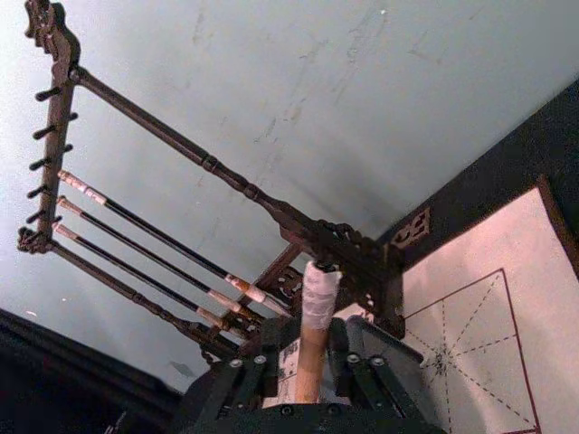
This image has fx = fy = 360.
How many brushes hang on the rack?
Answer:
Three brushes
Work out how much farther the point at <433, 20> lies from the camera than the brush near <312, 344> does. (Unit: mm)
Answer:
130 millimetres
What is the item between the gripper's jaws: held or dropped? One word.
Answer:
Held
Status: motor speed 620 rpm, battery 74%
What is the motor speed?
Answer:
The motor speed is 620 rpm.
Is the cream felt mat near <479, 316> nearer to the camera than the dark wooden rack near <227, 176>, or the other way round?
Answer:
the cream felt mat
Guess how far the point at <262, 245> is from the lens. (Unit: mm)
Answer:
507 millimetres
Tell me how far into the scene the point at <555, 209> sits, measured from the camera. (Unit: mm)
Answer:
216 millimetres
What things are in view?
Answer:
Wooden rack, brushes, gripper, cream mat with grid lines, wall
